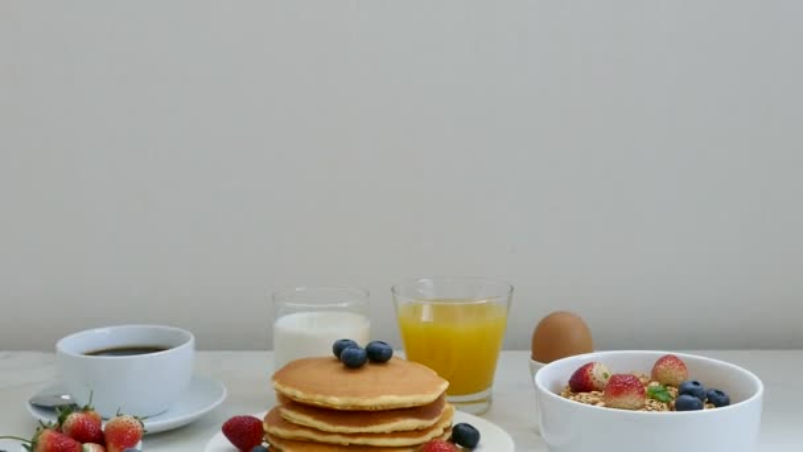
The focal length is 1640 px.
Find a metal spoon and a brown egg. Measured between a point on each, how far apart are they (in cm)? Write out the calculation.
Metal spoon: pixel (52, 401), depth ≈ 117.1 cm
Brown egg: pixel (560, 337), depth ≈ 118.2 cm
Offset in the image plane ≈ 36.6 cm
Depth offset = 118.2 - 117.1 = 1.1 cm
Straight-line distance = √(offset in the image plane² + depth offset²) = √(36.6² + 1.1²) = 36.6 cm
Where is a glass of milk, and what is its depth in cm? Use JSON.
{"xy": [317, 320], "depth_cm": 122.7}
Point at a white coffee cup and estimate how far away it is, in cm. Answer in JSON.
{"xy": [127, 368], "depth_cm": 112.7}
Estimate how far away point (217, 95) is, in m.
1.33
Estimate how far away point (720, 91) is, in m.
1.33
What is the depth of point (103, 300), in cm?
136.0
